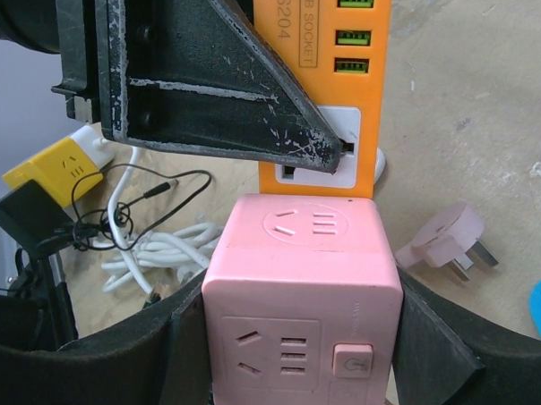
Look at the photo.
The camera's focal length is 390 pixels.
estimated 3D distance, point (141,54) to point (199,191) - 24.3 centimeters
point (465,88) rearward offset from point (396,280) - 13.8 centimeters
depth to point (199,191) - 37.4 centimeters
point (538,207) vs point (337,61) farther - Point (538,207)
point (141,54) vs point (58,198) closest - Point (141,54)
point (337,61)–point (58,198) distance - 39.3 centimeters
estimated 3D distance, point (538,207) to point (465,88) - 9.5 centimeters
